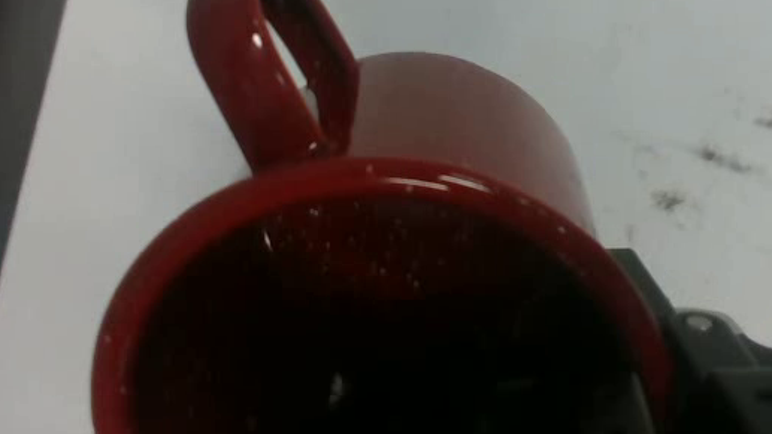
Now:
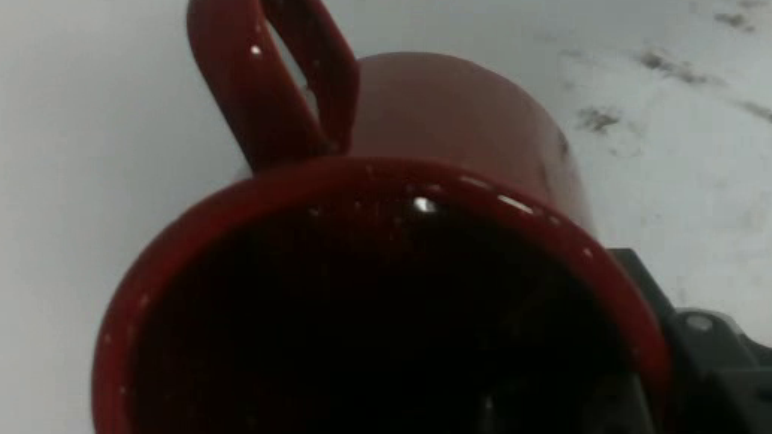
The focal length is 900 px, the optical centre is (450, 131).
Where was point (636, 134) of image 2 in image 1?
[699, 212]
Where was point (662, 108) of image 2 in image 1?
[717, 191]
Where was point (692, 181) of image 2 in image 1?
[744, 249]
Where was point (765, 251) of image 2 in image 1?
out of view
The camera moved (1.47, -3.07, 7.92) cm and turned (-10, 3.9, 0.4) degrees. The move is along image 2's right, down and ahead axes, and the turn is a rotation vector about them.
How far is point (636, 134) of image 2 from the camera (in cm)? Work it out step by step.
In image 1: (699, 212)
Lens distortion: small
With the camera's turn undone = (699, 212) rotated by (10, -3.9, -0.4) degrees = (634, 53)
Shift in y = 53 - 134 = -81 px
Pixels from centre = 53 - 131 = -78 px
Depth = (focal length * move down - pixels from centre * move ahead) / shift = (900 * (-3.07) - (-78) * 7.92) / (-81) = (-2763 - (-617.76)) / (-81) = -2145.24 / (-81) = 26.5 cm
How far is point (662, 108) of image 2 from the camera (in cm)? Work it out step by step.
In image 1: (717, 191)
Lens distortion: small
With the camera's turn undone = (717, 191) rotated by (10, -3.9, -0.4) degrees = (652, 32)
Shift in y = 32 - 108 = -76 px
Pixels from centre = 32 - 131 = -99 px
Depth = (focal length * move down - pixels from centre * move ahead) / shift = (900 * (-3.07) - (-99) * 7.92) / (-76) = (-2763 - (-784.08)) / (-76) = -1978.92 / (-76) = 26.0 cm
